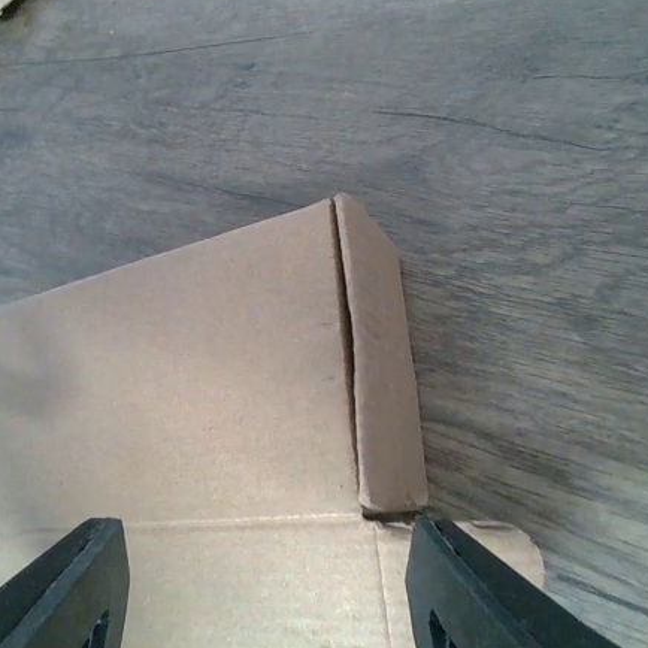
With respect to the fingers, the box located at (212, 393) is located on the left.
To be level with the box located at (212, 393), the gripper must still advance 81 mm.
